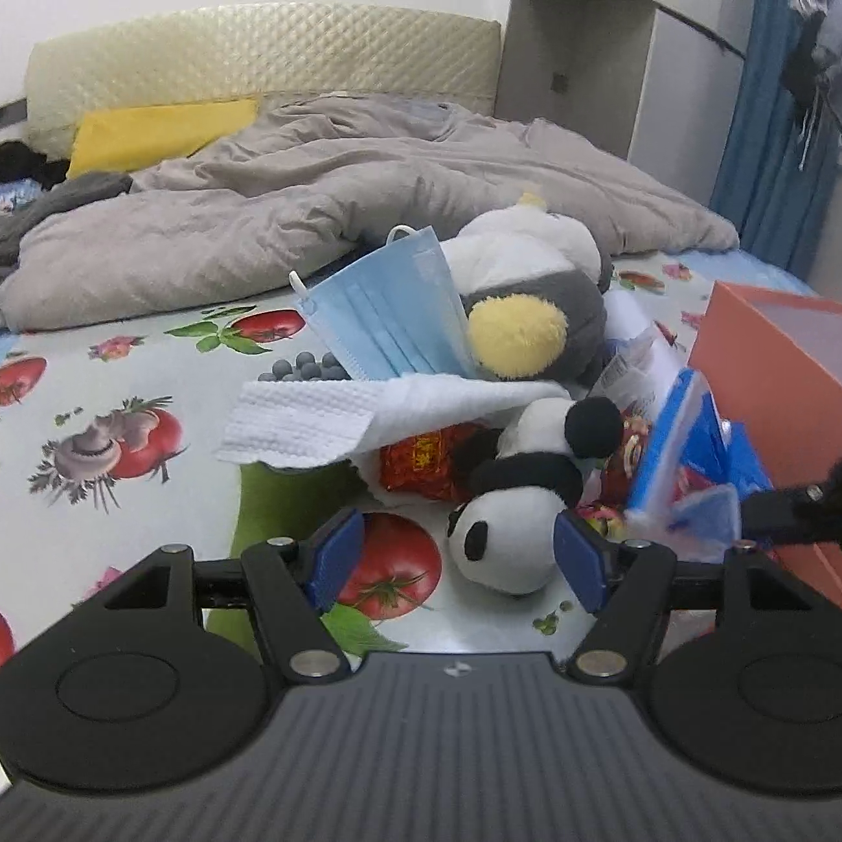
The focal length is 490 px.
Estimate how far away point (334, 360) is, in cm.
28.3
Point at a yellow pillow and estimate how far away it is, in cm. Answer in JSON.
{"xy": [121, 138], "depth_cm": 102.2}
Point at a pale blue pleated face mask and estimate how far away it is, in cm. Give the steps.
Pixel: (387, 314)
Edges: (325, 341), (457, 294)
Size in the image = sqrt((457 - 325)**2 + (341 - 294)**2) = 140 px
Physical size ~ 8.2 cm
Depth = focal length * physical size / size in the image = 490 * 8.2 / 140 = 28.7 cm
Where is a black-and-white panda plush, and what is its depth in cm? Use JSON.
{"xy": [502, 533], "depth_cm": 21.0}
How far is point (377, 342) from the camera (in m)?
0.285
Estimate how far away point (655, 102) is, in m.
1.593
